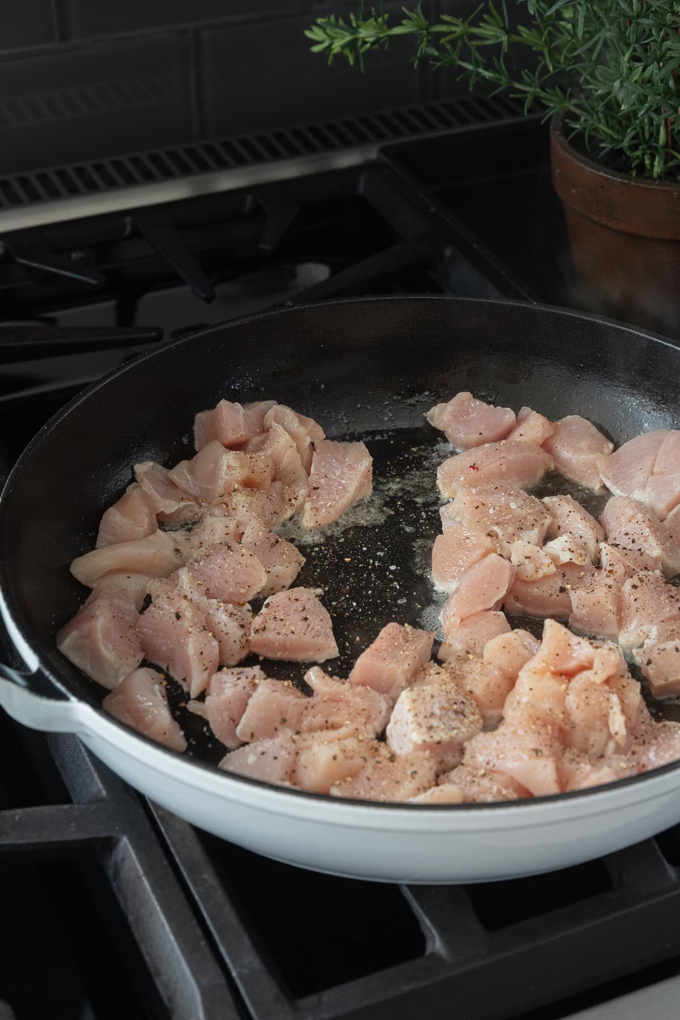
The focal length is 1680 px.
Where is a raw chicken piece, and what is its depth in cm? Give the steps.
Location: (178, 637)
Edges: (152, 586), (204, 689)
Size in the image = √((204 − 152)² + (689 − 586)²) = 115 px
Actual size ≈ 4.2 cm
Distance = focal length × actual size ÷ size in the image = 1680 × 4.2 ÷ 115 = 61.4 cm
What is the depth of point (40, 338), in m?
0.70
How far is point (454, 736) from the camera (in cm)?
55.7
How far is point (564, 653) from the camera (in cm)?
58.0
